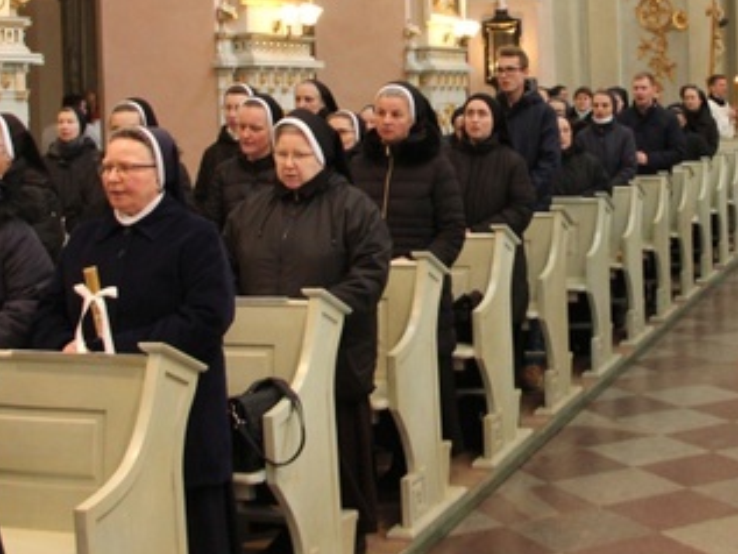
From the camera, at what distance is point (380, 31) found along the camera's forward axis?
1451 cm

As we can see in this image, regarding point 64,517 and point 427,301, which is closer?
point 64,517

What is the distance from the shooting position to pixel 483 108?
7.39 meters

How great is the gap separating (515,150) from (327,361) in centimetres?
308

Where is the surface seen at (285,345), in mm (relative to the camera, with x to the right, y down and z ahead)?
(-278, 230, 5203)

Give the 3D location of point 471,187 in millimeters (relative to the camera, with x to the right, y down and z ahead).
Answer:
(509, -446, 7483)

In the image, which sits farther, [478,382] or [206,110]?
[206,110]

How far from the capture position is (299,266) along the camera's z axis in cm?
554

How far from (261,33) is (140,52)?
2.96 feet

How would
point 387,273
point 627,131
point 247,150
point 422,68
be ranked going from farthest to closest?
point 422,68 > point 627,131 > point 247,150 > point 387,273

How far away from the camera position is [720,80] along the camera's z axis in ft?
57.1

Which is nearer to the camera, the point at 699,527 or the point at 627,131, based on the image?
the point at 699,527

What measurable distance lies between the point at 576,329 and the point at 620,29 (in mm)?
11143

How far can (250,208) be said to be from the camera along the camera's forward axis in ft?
18.9

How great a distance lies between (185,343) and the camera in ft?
14.5

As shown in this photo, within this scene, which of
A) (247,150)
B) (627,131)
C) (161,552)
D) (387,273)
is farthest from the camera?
(627,131)

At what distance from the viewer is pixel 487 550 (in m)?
5.71

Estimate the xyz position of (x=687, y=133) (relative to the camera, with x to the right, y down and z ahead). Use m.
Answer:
(2.85, -1.27, 13.20)

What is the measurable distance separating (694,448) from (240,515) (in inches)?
113

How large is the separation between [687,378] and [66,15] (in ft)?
38.1

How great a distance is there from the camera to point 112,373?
164 inches

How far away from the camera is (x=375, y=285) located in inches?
214

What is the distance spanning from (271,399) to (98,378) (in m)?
0.76
